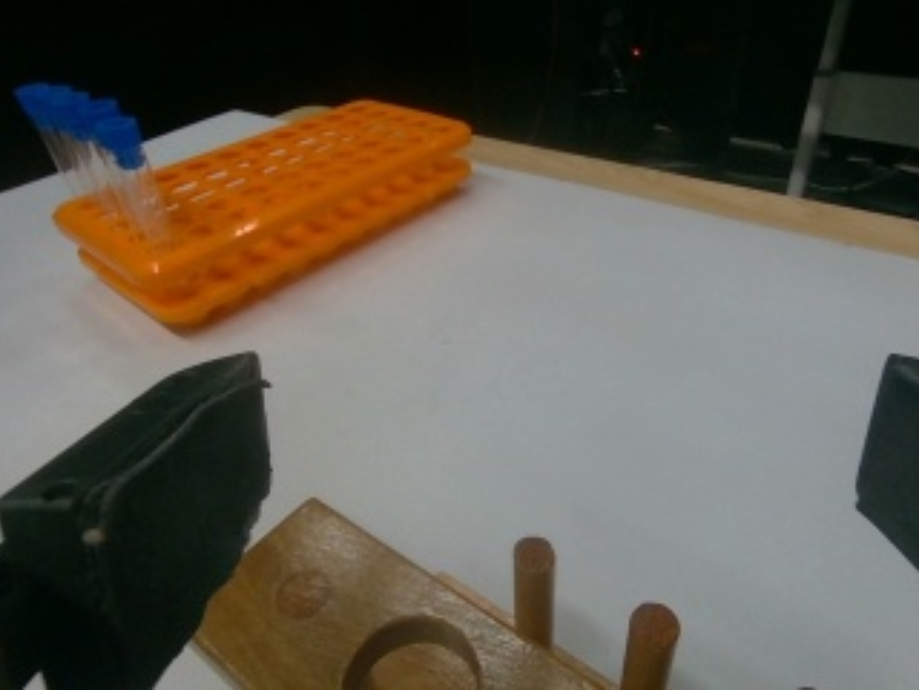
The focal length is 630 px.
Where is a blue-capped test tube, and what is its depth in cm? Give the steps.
Pixel: (130, 171)
Opposite edges: (111, 120), (153, 245)
Span in pixels = √((153 - 111)² + (245 - 120)²) = 132 px
Actual span ≈ 6.2 cm
Distance = focal length × actual span / span in pixels = 630 × 6.2 / 132 = 29.6 cm
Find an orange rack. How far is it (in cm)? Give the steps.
Pixel: (277, 199)
Opposite edges: (99, 275), (464, 145)
Span in pixels = √((464 - 99)² + (275 - 145)²) = 387 px
Actual span ≈ 23.9 cm
Distance = focal length × actual span / span in pixels = 630 × 23.9 / 387 = 38.9 cm
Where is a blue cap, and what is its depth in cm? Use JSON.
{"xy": [116, 133], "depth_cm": 27.5}
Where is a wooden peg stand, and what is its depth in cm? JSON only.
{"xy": [331, 616], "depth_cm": 11.4}
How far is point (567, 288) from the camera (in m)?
0.35
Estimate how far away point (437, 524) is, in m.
0.23
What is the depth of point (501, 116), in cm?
160.6
